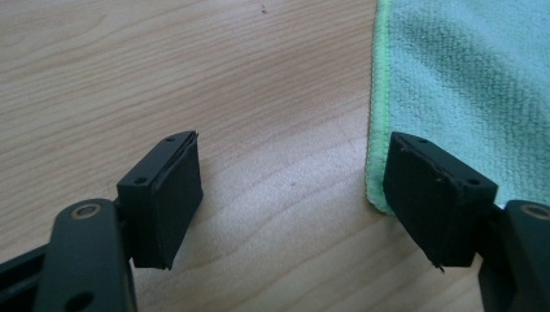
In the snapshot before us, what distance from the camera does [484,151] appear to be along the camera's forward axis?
10.2cm

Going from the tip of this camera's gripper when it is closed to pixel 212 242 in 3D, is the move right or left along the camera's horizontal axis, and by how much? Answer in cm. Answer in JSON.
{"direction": "left", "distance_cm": 2.7}

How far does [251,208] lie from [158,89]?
0.067 m

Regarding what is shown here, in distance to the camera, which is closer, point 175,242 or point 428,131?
point 175,242

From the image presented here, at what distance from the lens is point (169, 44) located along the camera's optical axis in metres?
0.132

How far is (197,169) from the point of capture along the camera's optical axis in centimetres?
9.0

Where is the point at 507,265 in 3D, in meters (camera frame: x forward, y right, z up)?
(0.059, 0.049, -0.023)

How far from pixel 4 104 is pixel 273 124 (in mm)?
114

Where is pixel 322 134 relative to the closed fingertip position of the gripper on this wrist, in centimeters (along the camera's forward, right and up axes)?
(0.8, 1.5, 0.4)

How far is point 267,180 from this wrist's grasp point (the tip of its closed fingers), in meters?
0.016

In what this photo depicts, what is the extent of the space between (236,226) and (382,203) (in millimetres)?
54

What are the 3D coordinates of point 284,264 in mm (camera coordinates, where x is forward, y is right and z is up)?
(97, 3, -37)

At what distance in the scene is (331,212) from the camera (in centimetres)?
10.4

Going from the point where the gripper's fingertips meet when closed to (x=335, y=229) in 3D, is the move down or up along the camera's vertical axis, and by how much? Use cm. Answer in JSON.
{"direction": "down", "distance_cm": 3.1}

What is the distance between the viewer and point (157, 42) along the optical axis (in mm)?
133

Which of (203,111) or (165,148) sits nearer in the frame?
(165,148)

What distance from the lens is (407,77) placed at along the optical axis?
11.5 cm

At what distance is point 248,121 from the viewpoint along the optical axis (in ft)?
0.386

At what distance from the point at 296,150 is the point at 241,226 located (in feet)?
0.120

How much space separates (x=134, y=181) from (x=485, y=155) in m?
0.115

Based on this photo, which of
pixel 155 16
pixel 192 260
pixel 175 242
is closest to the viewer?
pixel 175 242

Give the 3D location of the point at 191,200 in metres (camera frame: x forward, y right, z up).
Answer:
(0.085, -0.025, -0.013)

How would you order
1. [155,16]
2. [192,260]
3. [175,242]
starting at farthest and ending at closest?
1. [155,16]
2. [192,260]
3. [175,242]

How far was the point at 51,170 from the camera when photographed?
0.108 meters

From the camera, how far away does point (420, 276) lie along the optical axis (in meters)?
0.096

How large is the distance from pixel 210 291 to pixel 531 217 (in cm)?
8.9
